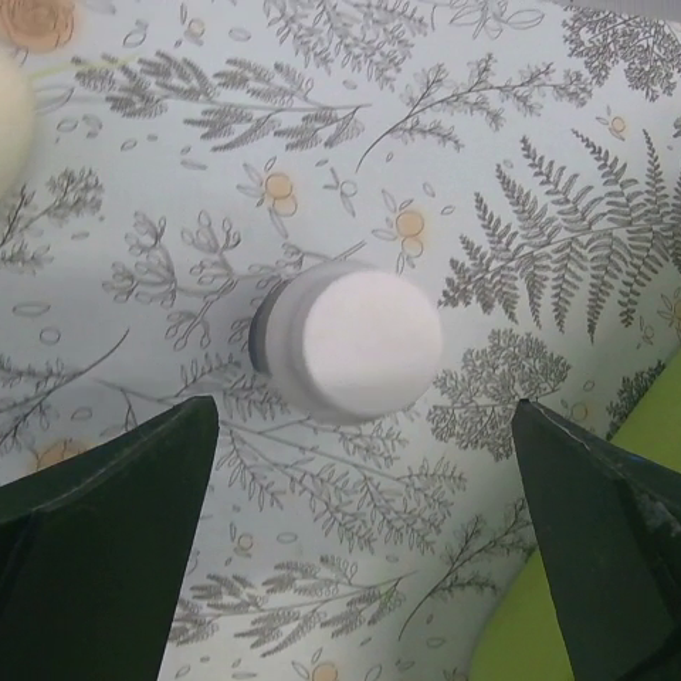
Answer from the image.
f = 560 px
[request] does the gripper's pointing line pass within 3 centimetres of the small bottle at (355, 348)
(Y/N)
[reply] Y
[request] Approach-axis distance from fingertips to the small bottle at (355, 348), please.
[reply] The small bottle at (355, 348) is 0.3 inches ahead.
